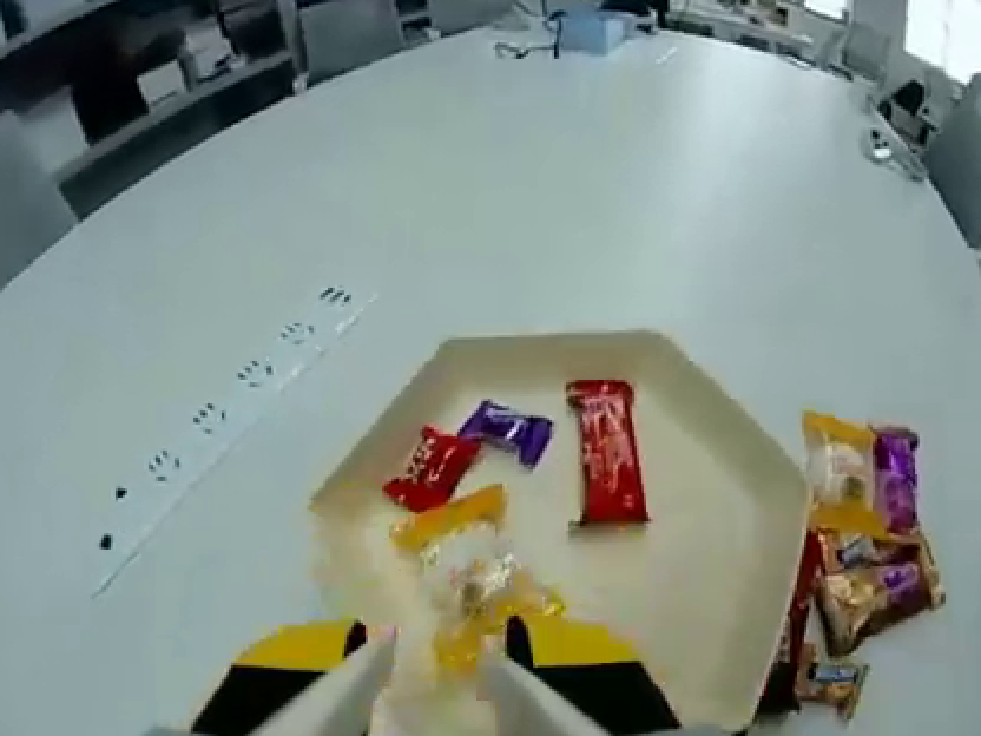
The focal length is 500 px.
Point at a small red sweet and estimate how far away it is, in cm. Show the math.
Location: (428, 482)
Edge pixels: (405, 508), (453, 438)
Span in the image = √((453 - 405)² + (508 - 438)²) = 85 px
Actual span ≈ 3.9 cm
Distance = focal length × actual span / span in the image = 500 × 3.9 / 85 = 22.9 cm
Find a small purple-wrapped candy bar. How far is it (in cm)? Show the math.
Location: (496, 423)
Edge pixels: (473, 412), (545, 446)
Span in the image = √((545 - 473)² + (446 - 412)²) = 80 px
Actual span ≈ 4.0 cm
Distance = focal length × actual span / span in the image = 500 × 4.0 / 80 = 25.0 cm
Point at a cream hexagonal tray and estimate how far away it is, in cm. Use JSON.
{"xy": [694, 586], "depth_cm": 17.7}
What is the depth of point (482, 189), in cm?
42.5
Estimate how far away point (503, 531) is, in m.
0.209
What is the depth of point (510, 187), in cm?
42.2
